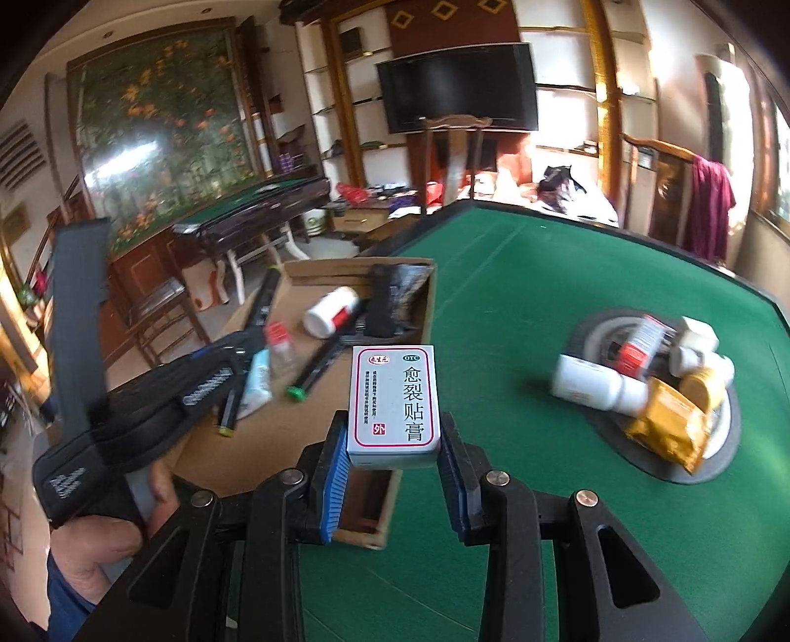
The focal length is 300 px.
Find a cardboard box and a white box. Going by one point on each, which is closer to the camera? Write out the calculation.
Cardboard box: pixel (270, 440), depth ≈ 22.1 cm
White box: pixel (393, 404), depth ≈ 10.7 cm
Comparison: 10.7 < 22.1
Answer: white box
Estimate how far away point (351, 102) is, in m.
2.15
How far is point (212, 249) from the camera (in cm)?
128.8
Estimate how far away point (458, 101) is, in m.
1.63
